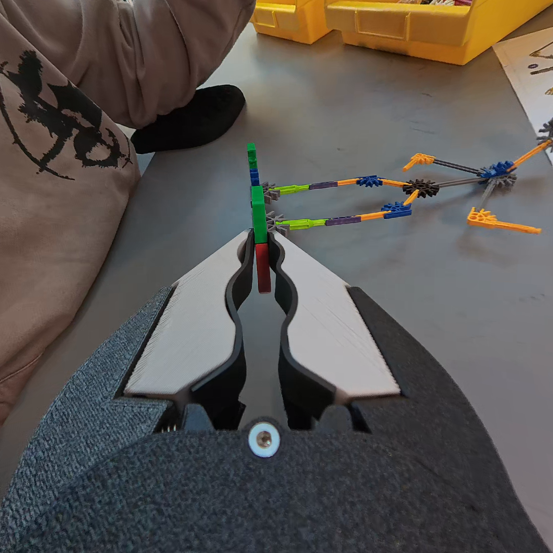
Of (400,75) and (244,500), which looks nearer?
(244,500)

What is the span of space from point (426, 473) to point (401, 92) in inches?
13.68

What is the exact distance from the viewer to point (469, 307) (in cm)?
16.8

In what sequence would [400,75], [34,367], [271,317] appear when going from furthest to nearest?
[400,75], [34,367], [271,317]

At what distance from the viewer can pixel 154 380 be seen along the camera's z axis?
0.217 feet

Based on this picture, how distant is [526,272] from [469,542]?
17.6cm

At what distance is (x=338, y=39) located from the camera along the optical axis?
40.0 cm

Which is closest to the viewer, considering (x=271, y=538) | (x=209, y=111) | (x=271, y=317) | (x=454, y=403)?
(x=271, y=538)

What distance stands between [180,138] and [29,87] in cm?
15.6

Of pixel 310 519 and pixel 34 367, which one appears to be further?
pixel 34 367

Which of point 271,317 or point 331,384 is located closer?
point 331,384

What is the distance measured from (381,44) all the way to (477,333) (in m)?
0.356

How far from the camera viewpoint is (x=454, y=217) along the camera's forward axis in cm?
20.0

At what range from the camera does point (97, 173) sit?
0.297m

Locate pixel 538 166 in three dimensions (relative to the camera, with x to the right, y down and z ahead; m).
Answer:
(0.185, -0.079, 0.201)

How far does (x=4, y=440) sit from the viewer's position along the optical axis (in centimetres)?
21.2

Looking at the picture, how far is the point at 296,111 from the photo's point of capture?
332 millimetres

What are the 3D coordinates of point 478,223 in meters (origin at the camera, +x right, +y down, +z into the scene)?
(0.128, -0.034, 0.181)

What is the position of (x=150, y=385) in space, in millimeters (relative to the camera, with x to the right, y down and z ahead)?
(-30, 26, 65)

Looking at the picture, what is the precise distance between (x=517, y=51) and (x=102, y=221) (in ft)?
1.487

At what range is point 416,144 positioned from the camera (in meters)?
0.246

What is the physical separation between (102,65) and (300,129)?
25.9 centimetres

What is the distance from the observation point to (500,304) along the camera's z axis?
0.540ft
